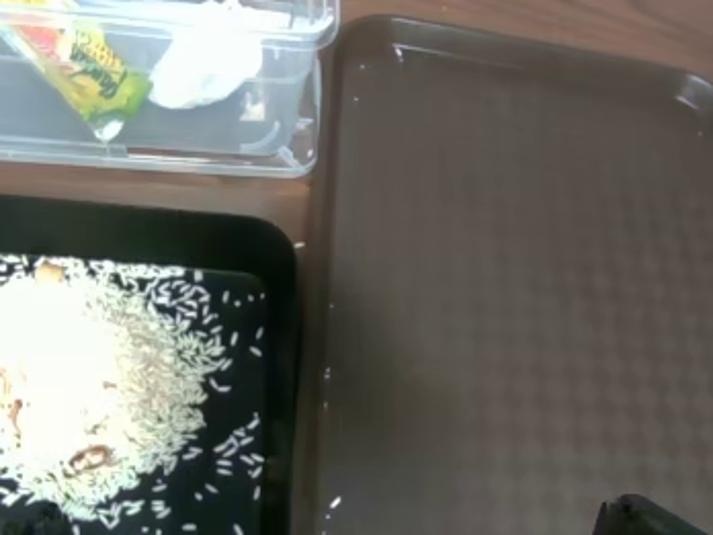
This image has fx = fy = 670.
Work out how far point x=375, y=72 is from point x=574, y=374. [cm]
23.0
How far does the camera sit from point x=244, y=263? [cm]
35.2
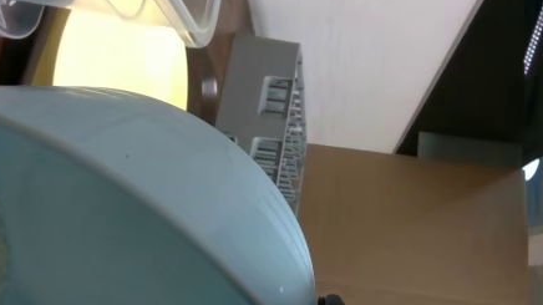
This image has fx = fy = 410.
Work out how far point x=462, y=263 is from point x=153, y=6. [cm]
113.9
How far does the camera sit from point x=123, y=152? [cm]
6.5
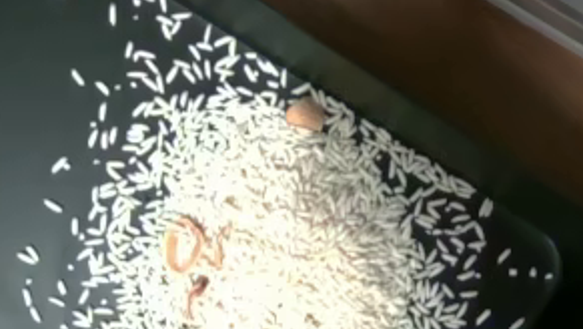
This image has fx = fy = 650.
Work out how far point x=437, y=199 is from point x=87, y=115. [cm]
13.0
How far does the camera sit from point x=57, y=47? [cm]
23.2
